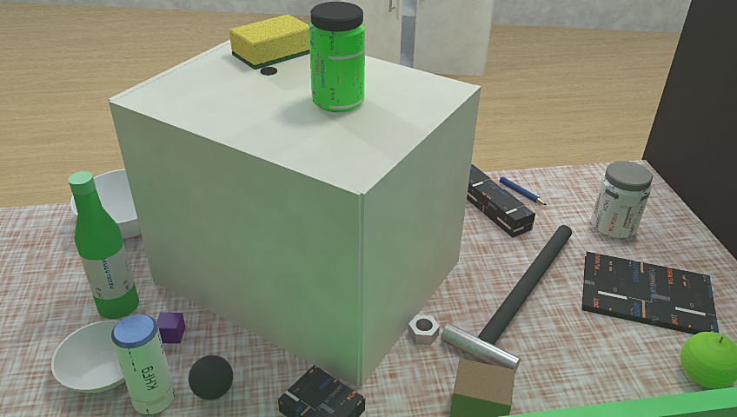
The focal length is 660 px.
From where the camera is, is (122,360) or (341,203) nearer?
(341,203)

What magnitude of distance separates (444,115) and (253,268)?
317 mm

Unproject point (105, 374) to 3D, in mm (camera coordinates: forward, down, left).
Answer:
(880, 223, 353)

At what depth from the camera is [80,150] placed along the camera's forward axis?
2475 mm

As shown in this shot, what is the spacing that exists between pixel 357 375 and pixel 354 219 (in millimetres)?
257

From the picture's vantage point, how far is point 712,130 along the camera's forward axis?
1128 mm

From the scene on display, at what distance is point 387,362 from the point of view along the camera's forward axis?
0.908 meters

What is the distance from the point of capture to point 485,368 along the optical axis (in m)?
0.825

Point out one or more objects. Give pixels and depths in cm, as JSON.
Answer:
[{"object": "book", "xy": [648, 294], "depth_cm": 100.9}, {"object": "sponge", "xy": [270, 41], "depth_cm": 91.5}, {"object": "box", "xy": [321, 397], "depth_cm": 82.8}, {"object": "block", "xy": [171, 327], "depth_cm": 91.3}]

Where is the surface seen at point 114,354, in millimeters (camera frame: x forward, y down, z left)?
(907, 203, 352)

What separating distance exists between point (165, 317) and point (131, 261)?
0.186m

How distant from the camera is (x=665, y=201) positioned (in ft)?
4.012

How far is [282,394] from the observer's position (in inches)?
33.97

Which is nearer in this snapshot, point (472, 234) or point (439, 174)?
point (439, 174)

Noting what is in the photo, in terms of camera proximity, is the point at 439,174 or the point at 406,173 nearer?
the point at 406,173

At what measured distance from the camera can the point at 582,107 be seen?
9.229 ft

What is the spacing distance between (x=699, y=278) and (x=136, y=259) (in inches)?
35.58

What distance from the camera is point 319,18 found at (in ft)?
2.488
